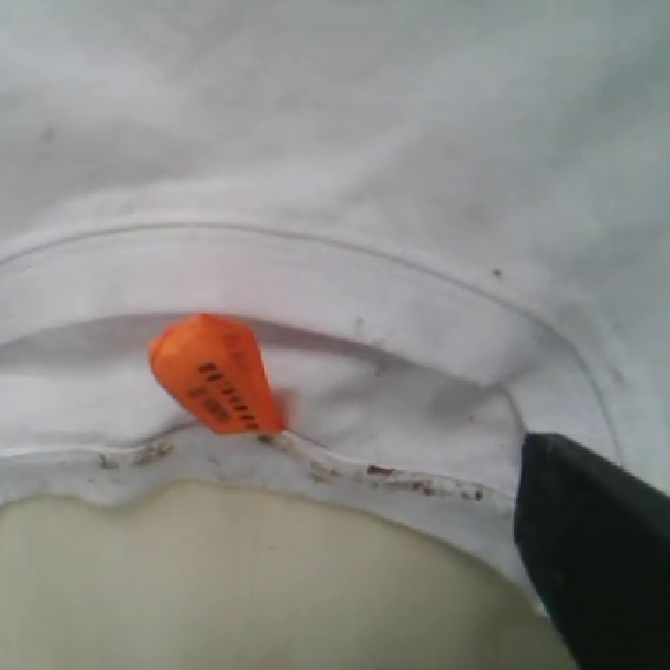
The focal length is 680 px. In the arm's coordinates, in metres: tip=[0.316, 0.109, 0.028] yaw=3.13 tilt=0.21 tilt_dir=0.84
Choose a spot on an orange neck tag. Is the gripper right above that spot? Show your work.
Orange neck tag: at (215, 374)
Where the gripper would land: (266, 386)
Offset right in the image ≈ -0.009 m
Offset up in the image ≈ 0.010 m
Image right, in the arm's axes = (cos(yaw), sin(yaw)) = (cos(3.13), sin(3.13)) = (-1.000, 0.012)
Image up, in the arm's axes = (-sin(yaw), cos(yaw)) = (-0.012, -1.000)
Move = offset right · image right + offset up · image up = -0.009 · (-1.000, 0.012) + 0.010 · (-0.012, -1.000) = (0.009, -0.010) m
Target = tip + move = (0.316, 0.109) + (0.009, -0.010) = (0.325, 0.099) m
Distance to move = √(0.009² + (-0.010)²) = 0.013 m
Lined up (within 0.02 m)? 0.013 < 0.02, so yes
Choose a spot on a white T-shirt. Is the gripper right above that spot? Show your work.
White T-shirt: at (242, 138)
Where the gripper would land: (266, 386)
Offset right in the image ≈ -0.009 m
Offset up in the image ≈ 0.046 m
Image right, in the arm's axes = (cos(yaw), sin(yaw)) = (cos(3.13), sin(3.13)) = (-1.000, 0.012)
Image up, in the arm's axes = (-sin(yaw), cos(yaw)) = (-0.012, -1.000)
Move = offset right · image right + offset up · image up = -0.009 · (-1.000, 0.012) + 0.046 · (-0.012, -1.000) = (0.008, -0.046) m
Target = tip + move = (0.316, 0.109) + (0.008, -0.046) = (0.324, 0.063) m
Distance to move = √(0.008² + (-0.046)²) = 0.047 m
Lined up (within 0.02 m)? 0.047 ≥ 0.02, so no
